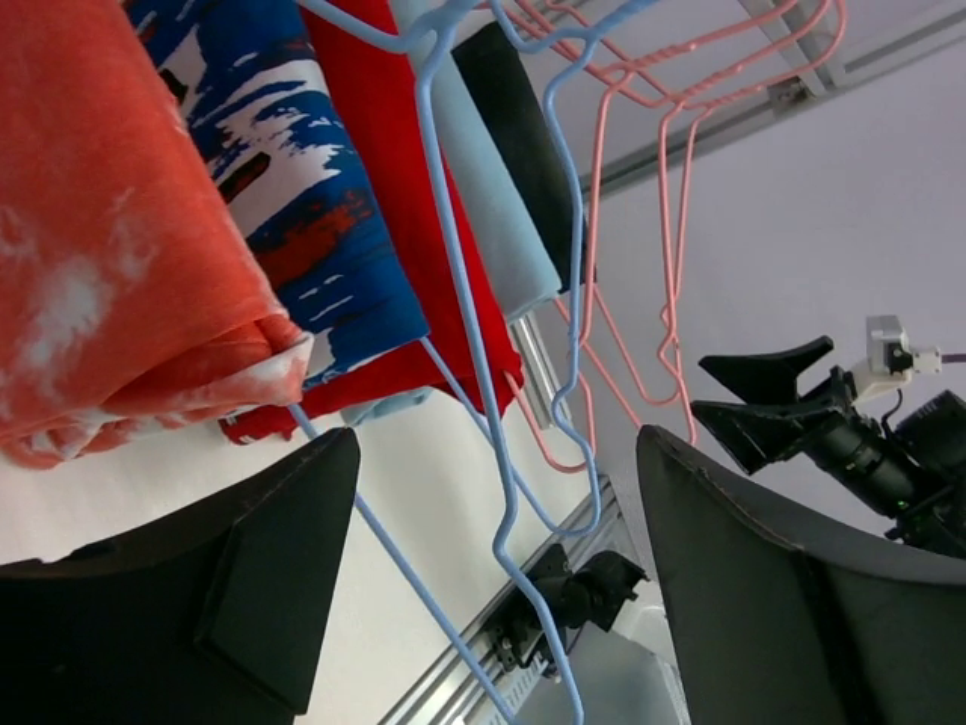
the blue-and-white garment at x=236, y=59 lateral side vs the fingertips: Left
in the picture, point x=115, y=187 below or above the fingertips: Above
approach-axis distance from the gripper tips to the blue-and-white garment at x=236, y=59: 22 centimetres
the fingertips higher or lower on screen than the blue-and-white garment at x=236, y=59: Lower
